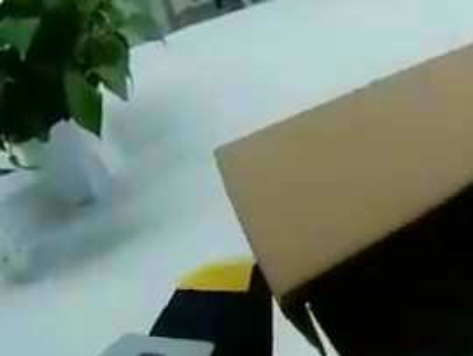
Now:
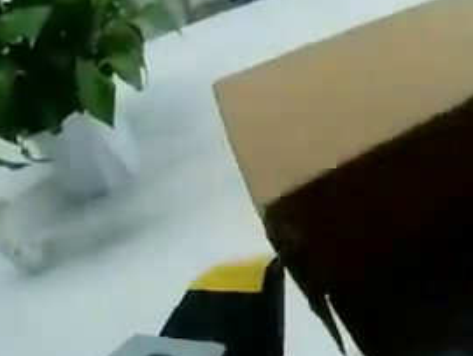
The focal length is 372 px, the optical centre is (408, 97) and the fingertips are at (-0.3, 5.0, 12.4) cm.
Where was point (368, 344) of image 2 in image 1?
[351, 355]
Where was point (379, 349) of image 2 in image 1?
out of view
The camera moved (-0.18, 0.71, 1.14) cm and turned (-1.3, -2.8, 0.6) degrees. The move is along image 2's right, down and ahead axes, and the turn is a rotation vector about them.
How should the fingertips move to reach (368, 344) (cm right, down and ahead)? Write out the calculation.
In image 1: (351, 355)
Lens distortion: too large to triangulate
Depth by eye ≈ 17.6 cm
Right of the camera ≈ -2.2 cm
Down from the camera ≈ 14.0 cm
Offset = (right, down, depth) − fingertips = (-2.2, 14.0, 17.6) − (-0.3, 5.0, 12.4) = (-1.9, 9.0, 5.2) cm
If I closed now, would that point be between the fingertips? no
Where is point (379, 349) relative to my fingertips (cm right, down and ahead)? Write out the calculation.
In image 1: out of view, so can't triangulate
Depth by eye ≈ 18.1 cm
Right of the camera ≈ -1.7 cm
Down from the camera ≈ 14.8 cm
Offset = (right, down, depth) − fingertips = (-1.7, 14.8, 18.1) − (-0.3, 5.0, 12.4) = (-1.4, 9.8, 5.7) cm
If I closed now, would that point be between the fingertips? no
